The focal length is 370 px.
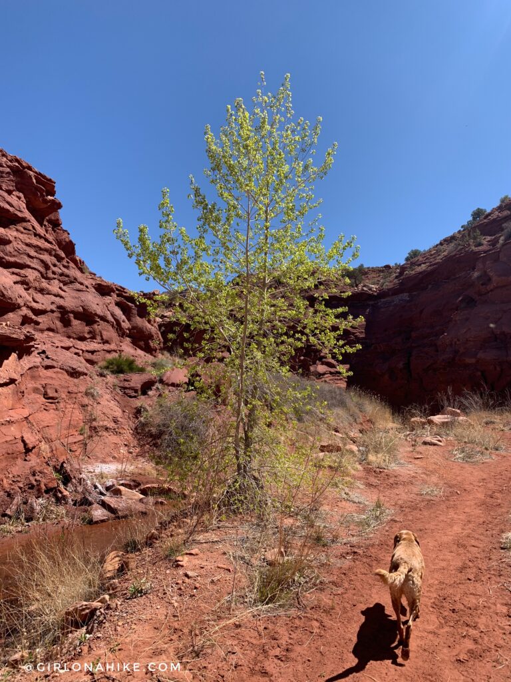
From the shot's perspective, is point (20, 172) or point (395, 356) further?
point (395, 356)

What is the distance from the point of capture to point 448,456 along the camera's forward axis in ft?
31.2

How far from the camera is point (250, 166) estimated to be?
5.87m

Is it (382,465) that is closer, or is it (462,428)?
(382,465)

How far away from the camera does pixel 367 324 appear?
26.5m

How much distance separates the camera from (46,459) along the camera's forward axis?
28.2 ft

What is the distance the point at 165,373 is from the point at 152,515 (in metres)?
9.52

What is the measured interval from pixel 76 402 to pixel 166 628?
9366 mm

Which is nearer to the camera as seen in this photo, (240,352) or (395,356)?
(240,352)

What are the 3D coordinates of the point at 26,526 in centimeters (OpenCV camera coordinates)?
(-444, 360, 719)

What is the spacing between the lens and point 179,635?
296cm

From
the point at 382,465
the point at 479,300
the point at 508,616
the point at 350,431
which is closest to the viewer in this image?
the point at 508,616

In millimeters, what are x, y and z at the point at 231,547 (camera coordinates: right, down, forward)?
(-280, 2438, 4379)

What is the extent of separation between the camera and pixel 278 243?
5758 millimetres

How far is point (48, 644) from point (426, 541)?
13.4ft

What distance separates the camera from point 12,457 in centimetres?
799

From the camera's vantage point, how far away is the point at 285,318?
21.5ft

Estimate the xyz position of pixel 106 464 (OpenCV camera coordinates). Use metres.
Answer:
(-4.13, 3.43, 10.27)

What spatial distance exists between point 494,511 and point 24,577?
6.11 m

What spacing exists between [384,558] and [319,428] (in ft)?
20.2

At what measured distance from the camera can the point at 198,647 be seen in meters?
2.80

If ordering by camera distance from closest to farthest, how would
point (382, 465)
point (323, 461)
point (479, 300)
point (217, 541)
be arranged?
point (217, 541)
point (323, 461)
point (382, 465)
point (479, 300)

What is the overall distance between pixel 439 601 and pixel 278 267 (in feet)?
14.8
